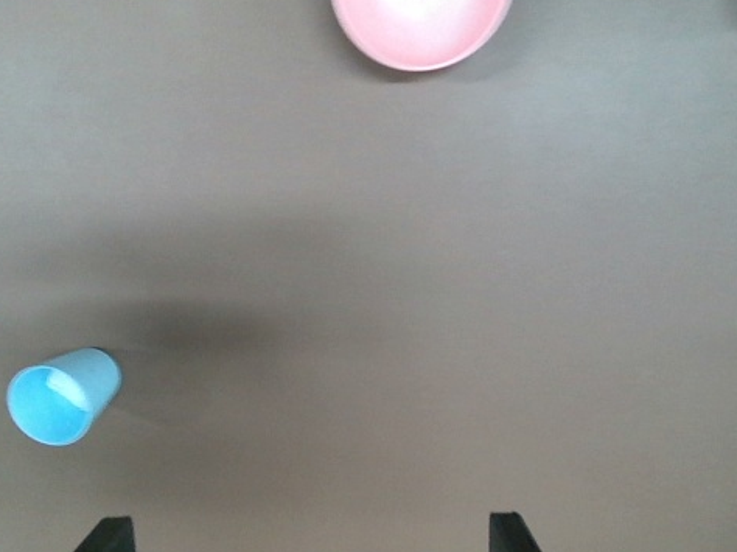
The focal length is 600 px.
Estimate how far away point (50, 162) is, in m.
0.562
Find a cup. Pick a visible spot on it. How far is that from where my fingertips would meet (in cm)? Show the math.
Where the fingertips would meet: pixel (315, 521), depth ≈ 16.4 cm
Cup: pixel (56, 397), depth ≈ 58.7 cm
Forward = object depth - fingertip depth = 58.7 - 16.4 = 42.3 cm
Right of the fingertips ≈ -28.2 cm
Down from the fingertips ≈ 3.3 cm
Distance = sqrt(forward^2 + right^2 + down^2) = sqrt(42.3^2 + (-28.2)^2 + 3.3^2) = 50.9 cm
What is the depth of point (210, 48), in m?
0.521
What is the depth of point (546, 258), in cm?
54.0
